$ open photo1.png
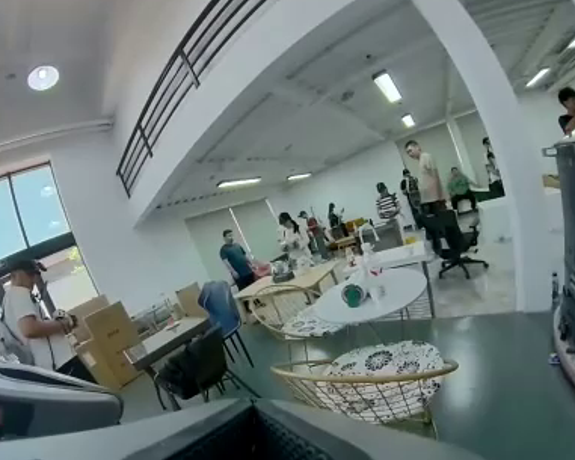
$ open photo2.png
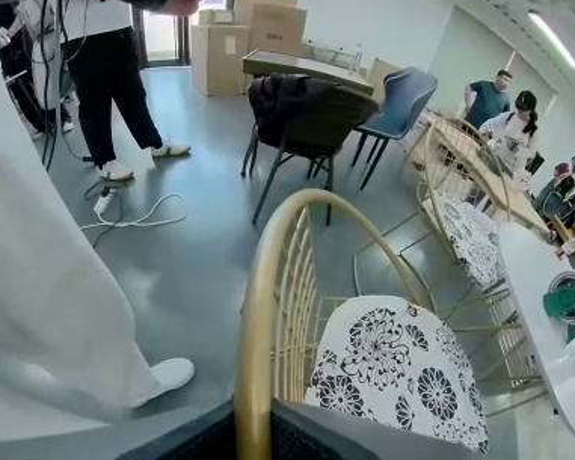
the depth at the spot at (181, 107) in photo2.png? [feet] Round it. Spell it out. Seven feet
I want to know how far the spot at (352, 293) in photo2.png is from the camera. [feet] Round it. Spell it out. Three feet
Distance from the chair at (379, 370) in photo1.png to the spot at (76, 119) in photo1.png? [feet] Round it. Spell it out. Twenty feet
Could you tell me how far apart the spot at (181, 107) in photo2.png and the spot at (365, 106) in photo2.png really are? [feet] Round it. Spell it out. Seven feet
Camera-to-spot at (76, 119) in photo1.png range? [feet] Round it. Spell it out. Eleven feet
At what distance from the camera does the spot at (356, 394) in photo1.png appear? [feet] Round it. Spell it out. Two feet
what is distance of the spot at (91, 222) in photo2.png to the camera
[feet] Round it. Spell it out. Three feet
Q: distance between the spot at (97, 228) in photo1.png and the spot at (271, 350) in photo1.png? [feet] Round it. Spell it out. Fourteen feet
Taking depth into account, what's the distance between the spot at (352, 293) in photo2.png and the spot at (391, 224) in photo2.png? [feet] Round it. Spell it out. Two feet
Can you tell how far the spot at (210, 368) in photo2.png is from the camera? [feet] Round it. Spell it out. Two feet
